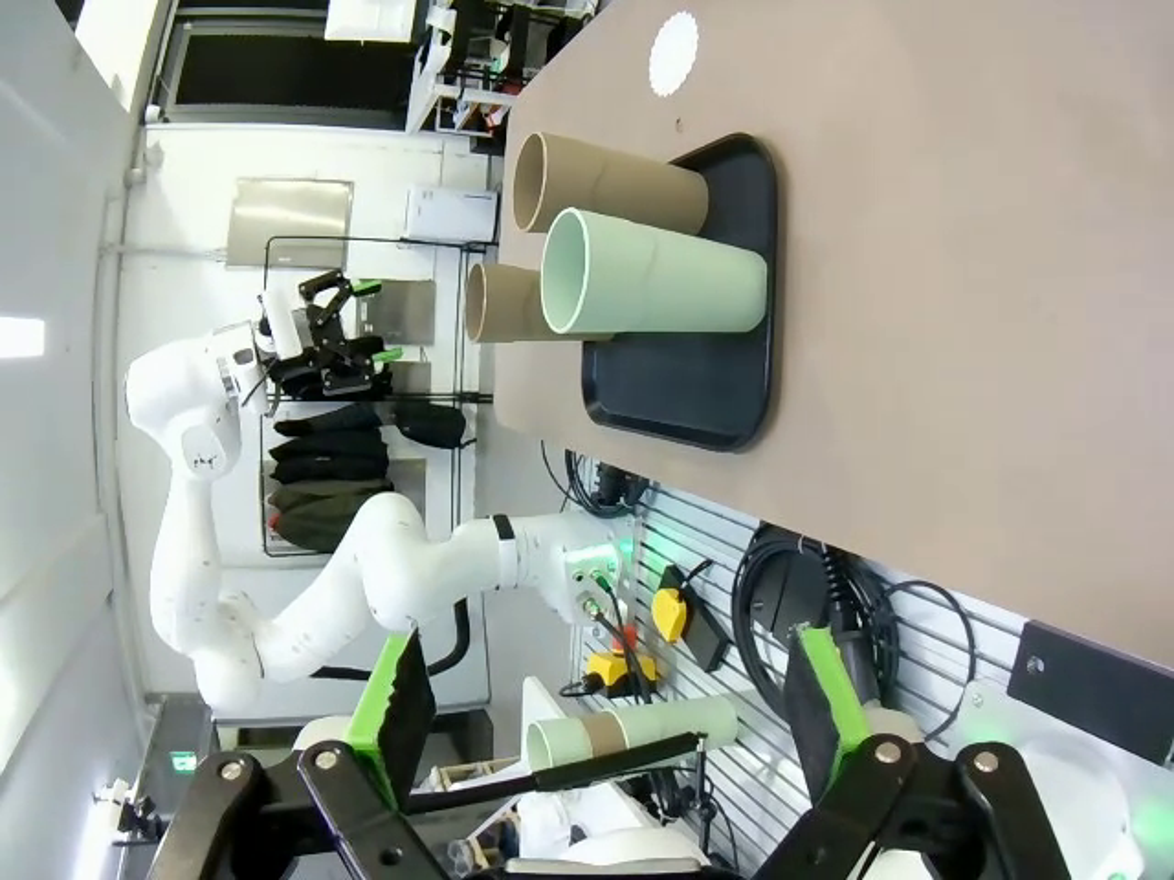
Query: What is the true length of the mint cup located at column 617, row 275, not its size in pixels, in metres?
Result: 0.171 m
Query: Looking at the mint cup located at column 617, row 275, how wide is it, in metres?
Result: 0.073 m
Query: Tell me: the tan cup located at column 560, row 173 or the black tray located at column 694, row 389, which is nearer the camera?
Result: The tan cup
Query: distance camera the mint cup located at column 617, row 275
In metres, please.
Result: 0.420 m
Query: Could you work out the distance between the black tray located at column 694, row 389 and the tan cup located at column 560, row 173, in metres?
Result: 0.224 m
